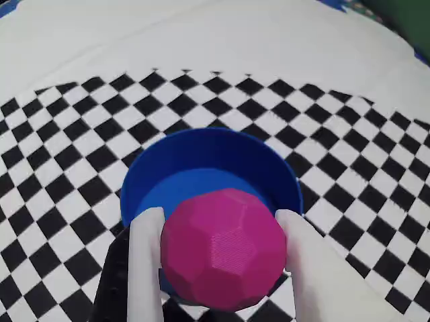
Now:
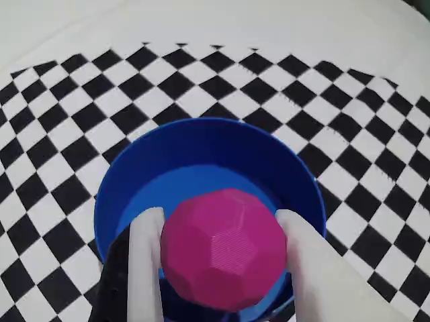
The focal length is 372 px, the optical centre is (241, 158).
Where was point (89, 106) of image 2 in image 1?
[108, 120]
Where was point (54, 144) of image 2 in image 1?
[79, 151]
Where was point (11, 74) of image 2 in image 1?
[35, 92]
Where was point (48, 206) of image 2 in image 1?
[74, 200]
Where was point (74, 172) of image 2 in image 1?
[98, 173]
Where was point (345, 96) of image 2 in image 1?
[326, 113]
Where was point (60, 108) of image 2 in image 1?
[82, 122]
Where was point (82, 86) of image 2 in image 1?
[101, 104]
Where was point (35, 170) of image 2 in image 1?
[63, 172]
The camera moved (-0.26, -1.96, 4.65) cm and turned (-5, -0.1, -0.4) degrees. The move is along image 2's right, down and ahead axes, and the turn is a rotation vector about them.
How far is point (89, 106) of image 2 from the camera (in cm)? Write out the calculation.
Same point in image 1: (108, 120)
Lens distortion: too large to triangulate
Estimated depth ~ 22.7 cm
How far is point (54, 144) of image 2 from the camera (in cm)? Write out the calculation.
Same point in image 1: (79, 151)
Lens distortion: too large to triangulate
Estimated depth ~ 20.7 cm
